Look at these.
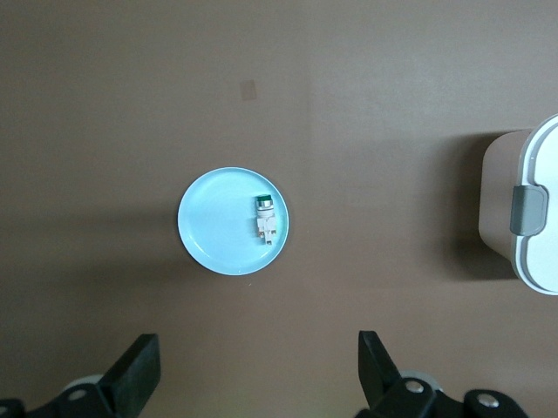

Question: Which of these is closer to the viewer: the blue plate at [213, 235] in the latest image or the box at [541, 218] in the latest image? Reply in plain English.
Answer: The box, it seems.

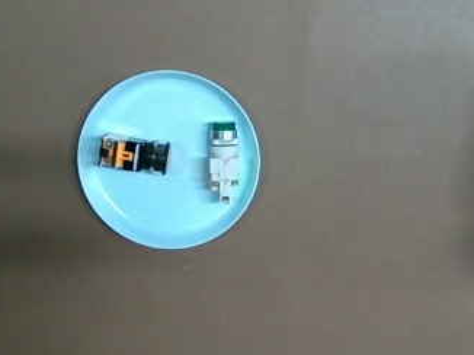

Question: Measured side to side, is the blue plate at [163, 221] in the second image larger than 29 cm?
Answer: No.

